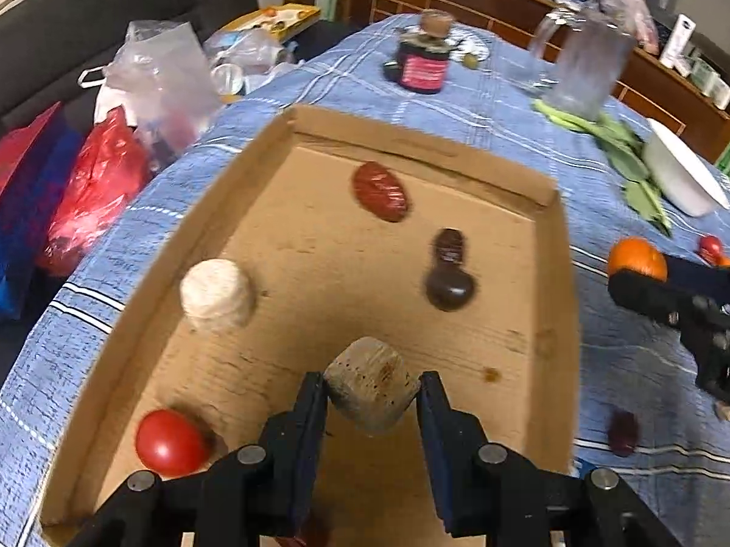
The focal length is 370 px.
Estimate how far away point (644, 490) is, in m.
0.158
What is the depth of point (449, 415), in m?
0.090
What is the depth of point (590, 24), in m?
0.282
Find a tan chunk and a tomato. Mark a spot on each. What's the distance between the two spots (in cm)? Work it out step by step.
Tan chunk: at (372, 387), depth ≈ 10.5 cm
Tomato: at (169, 445), depth ≈ 12.3 cm
Offset in the image plane ≈ 8.8 cm
Depth offset = 12.3 - 10.5 = 1.8 cm
Distance = sqrt(offset in the image plane^2 + depth offset^2) = sqrt(8.8^2 + 1.8^2) = 9.0 cm
